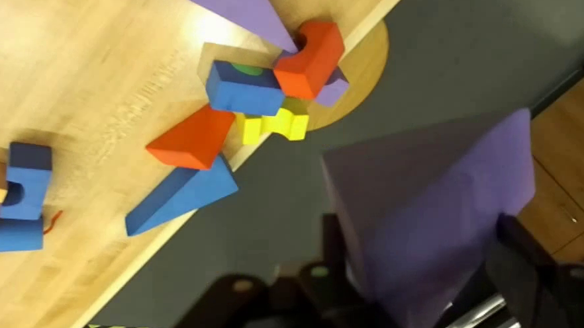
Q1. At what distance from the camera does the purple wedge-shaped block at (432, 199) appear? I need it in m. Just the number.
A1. 0.132

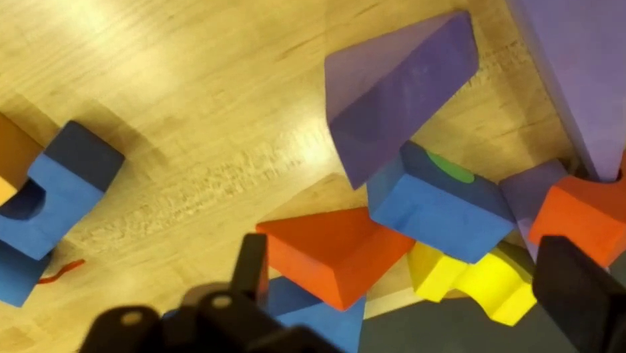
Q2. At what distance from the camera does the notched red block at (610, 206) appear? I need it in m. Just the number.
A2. 0.241

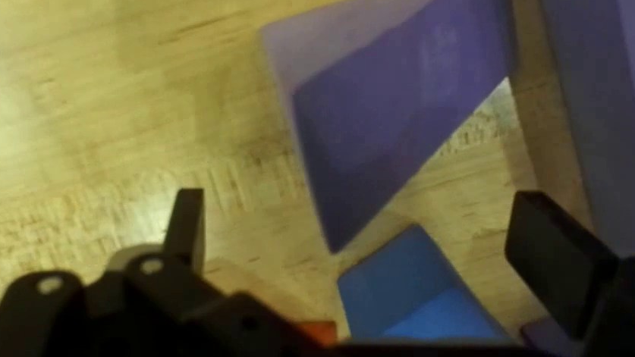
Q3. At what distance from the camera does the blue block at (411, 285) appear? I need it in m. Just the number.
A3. 0.185

